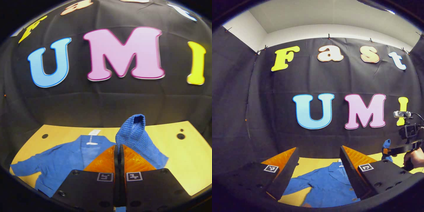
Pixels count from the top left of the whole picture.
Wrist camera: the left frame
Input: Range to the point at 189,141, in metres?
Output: 0.331m
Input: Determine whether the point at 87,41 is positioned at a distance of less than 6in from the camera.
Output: nope
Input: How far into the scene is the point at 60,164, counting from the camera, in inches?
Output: 11.6in
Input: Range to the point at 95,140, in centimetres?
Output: 47.3cm
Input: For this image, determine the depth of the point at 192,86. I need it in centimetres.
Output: 36.0cm
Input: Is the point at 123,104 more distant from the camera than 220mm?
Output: yep
